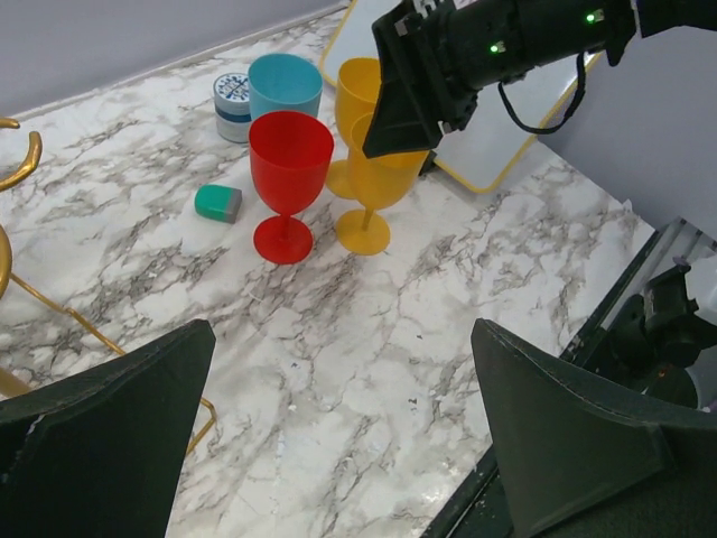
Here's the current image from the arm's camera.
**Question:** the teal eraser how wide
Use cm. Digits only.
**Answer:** 5.5

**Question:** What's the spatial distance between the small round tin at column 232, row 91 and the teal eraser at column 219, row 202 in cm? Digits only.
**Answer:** 16.0

